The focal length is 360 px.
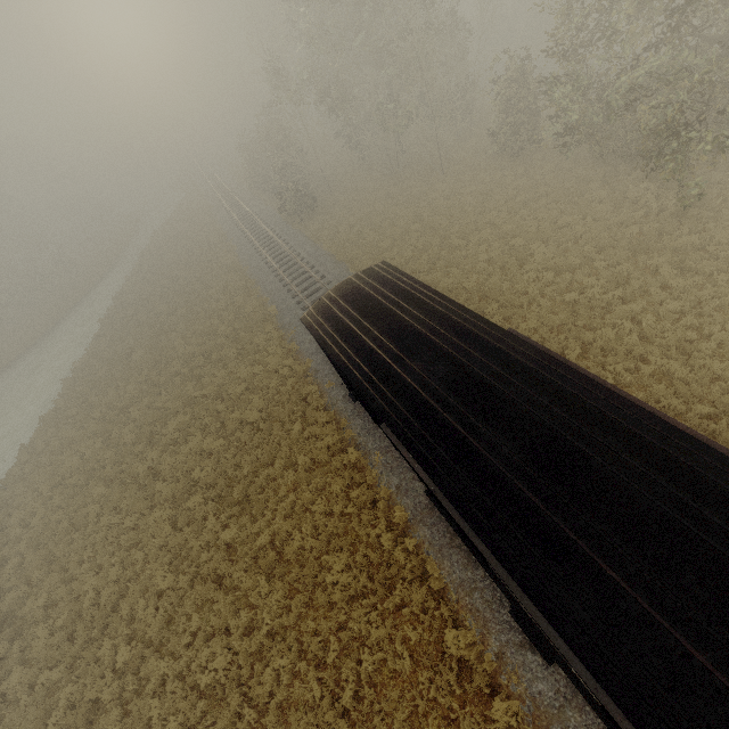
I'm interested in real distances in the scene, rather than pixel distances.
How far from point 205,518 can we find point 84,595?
17.8 ft

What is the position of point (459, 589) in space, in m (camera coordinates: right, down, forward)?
(2.52, 5.96, 9.66)

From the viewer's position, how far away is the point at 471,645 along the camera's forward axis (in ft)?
29.8

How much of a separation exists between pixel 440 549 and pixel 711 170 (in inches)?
837

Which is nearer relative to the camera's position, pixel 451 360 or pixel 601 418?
pixel 601 418

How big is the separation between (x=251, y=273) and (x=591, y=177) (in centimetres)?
2307

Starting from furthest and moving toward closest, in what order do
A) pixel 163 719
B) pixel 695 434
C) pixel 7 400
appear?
pixel 7 400, pixel 163 719, pixel 695 434

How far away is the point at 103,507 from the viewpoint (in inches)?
695

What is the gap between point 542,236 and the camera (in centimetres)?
1822

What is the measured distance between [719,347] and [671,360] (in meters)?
1.79

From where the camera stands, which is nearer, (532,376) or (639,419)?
(639,419)

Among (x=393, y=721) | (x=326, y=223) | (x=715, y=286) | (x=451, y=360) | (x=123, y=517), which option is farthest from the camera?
(x=326, y=223)

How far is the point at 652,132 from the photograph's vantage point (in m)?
13.6

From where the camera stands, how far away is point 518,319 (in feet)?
50.2

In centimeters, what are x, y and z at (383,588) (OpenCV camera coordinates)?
(55, 656, 1069)

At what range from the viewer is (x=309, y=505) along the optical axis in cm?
1312

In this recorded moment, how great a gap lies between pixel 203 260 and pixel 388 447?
30990 millimetres

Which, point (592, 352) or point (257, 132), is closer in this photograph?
point (592, 352)

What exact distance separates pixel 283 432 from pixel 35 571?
1242 centimetres

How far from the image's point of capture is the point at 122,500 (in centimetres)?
1733
